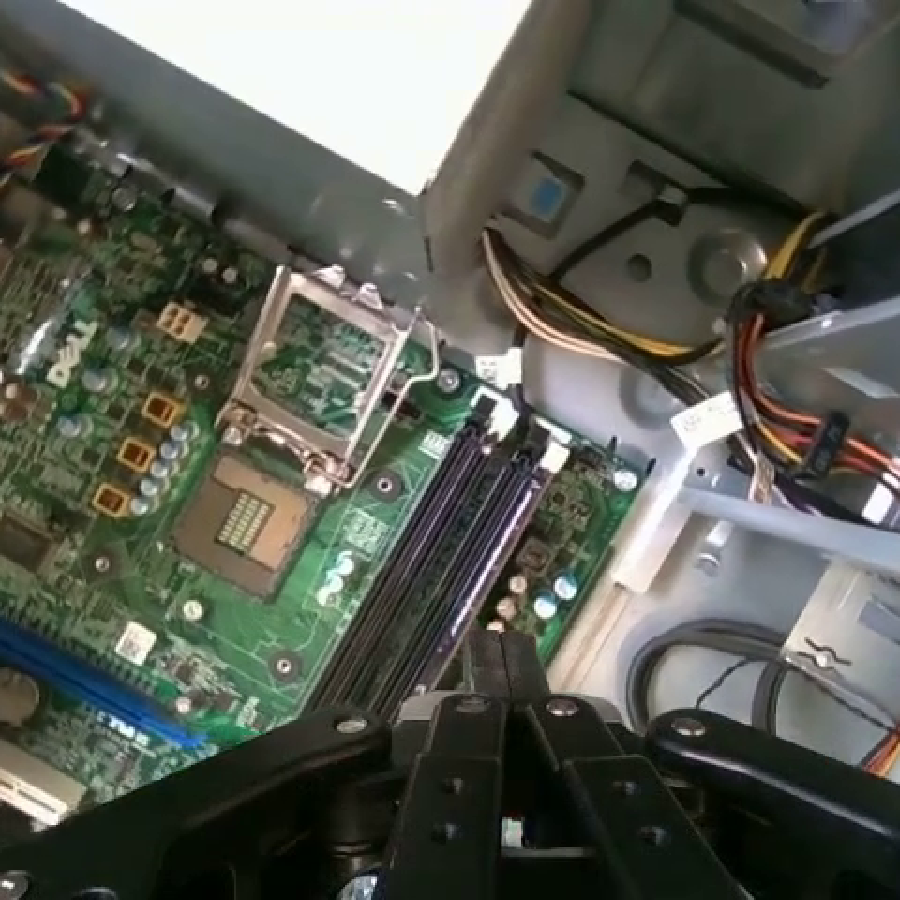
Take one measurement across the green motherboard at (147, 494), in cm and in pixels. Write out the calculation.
Real size ≈ 19.8 cm
Opposite edges: (18, 745), (269, 261)
Size in the image = sqrt((269 - 18)^2 + (745 - 261)^2) = 545 px
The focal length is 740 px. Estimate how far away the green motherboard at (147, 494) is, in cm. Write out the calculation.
Distance = focal length * real size / size in the image = 740 * 19.8 / 545 = 26.9 cm
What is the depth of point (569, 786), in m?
0.095
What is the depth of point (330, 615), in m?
0.266
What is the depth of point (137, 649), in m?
0.266
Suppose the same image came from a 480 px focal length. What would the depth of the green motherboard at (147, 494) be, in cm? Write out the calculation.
Distance = focal length * real size / size in the image = 480 * 19.8 / 545 = 17.4 cm
